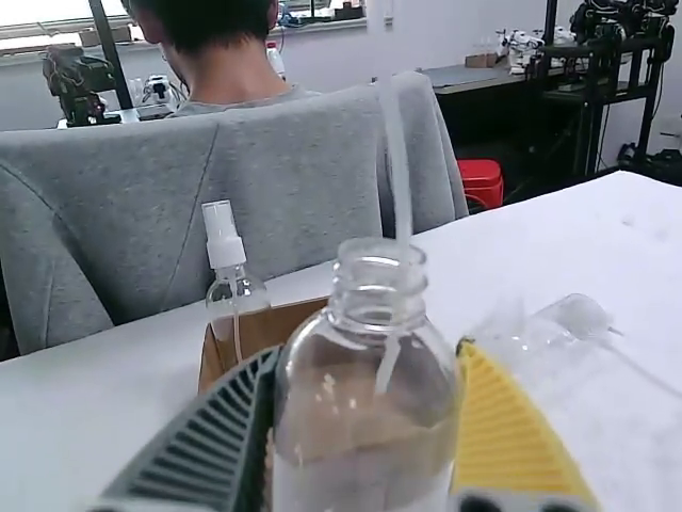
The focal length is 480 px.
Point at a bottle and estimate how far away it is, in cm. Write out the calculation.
Location: (368, 404)
Edges: (276, 374), (457, 377)
Apparent span = √((457 - 276)² + (377 - 374)²) = 181 px
Real span ≈ 4.2 cm
Depth = focal length × real span / apparent span = 480 × 4.2 / 181 = 11.1 cm
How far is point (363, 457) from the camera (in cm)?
10.4
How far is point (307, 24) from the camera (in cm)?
249.1
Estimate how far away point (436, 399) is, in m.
0.106
